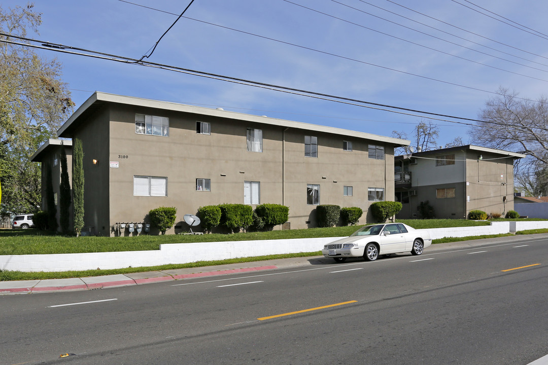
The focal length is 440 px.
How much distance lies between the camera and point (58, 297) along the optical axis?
10727mm

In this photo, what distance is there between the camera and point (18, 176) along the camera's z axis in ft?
154

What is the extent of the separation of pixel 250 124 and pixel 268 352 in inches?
819

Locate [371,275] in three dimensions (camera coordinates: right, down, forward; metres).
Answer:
(2.76, 2.64, 12.42)

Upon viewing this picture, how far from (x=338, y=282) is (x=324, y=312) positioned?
11.9 ft

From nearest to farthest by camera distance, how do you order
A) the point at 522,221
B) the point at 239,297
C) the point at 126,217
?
the point at 239,297
the point at 126,217
the point at 522,221

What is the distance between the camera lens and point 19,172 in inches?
1877

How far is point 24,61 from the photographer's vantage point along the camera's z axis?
32906mm

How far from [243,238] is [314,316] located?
41.6 feet

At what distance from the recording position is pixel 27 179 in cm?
4991

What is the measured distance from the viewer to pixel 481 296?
8.93 meters

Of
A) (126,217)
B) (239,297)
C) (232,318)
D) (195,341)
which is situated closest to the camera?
(195,341)

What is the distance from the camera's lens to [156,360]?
5352 millimetres

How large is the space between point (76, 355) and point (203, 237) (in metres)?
14.1

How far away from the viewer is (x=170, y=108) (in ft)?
72.6

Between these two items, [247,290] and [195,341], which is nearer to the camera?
[195,341]

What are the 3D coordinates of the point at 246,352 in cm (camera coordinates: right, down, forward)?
(-35, 218, 561)

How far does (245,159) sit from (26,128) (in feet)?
73.2

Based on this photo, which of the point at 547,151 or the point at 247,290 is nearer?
the point at 247,290

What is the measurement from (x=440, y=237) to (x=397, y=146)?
31.3 ft

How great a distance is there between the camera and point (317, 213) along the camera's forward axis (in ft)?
91.7

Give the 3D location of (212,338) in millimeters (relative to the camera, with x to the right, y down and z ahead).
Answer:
(-879, 2243, 6297)

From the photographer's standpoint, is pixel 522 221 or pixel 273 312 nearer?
pixel 273 312
